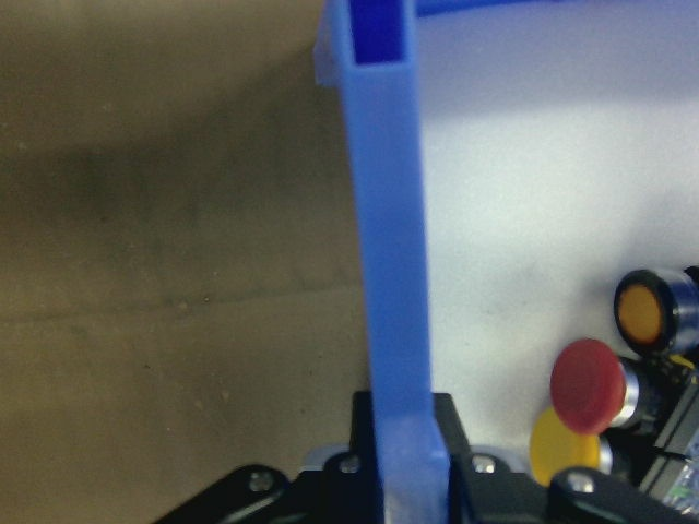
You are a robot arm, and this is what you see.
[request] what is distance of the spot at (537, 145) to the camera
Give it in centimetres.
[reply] 22.1cm
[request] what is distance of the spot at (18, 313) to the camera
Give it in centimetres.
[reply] 22.5cm
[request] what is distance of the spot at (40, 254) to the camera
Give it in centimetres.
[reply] 21.8cm
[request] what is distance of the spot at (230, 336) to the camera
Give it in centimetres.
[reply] 23.8cm
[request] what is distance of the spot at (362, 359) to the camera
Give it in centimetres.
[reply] 24.7cm
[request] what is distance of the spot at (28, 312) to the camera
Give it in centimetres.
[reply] 22.5cm
